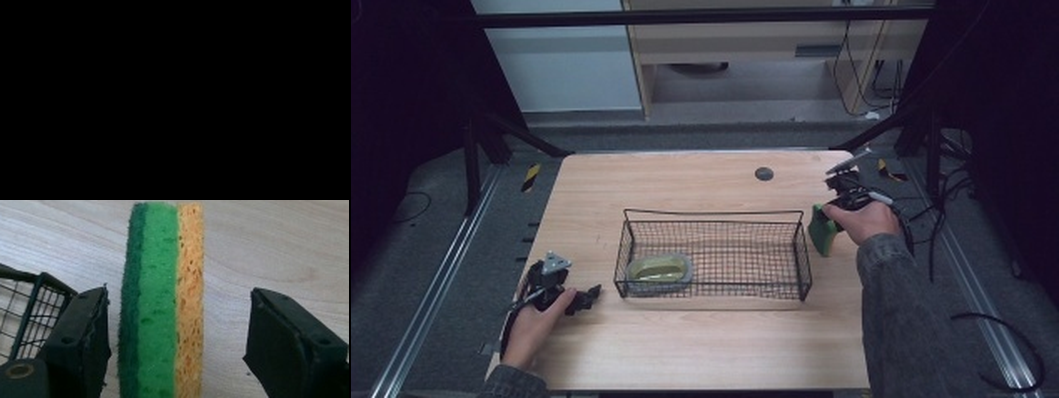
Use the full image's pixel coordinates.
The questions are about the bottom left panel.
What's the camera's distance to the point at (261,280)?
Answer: 21.0 centimetres
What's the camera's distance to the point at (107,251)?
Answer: 20.2 centimetres
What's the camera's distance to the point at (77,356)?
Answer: 7.2 centimetres
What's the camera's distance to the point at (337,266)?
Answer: 21.5 centimetres
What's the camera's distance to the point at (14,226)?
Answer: 19.8 centimetres
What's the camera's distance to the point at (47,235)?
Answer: 20.0 centimetres
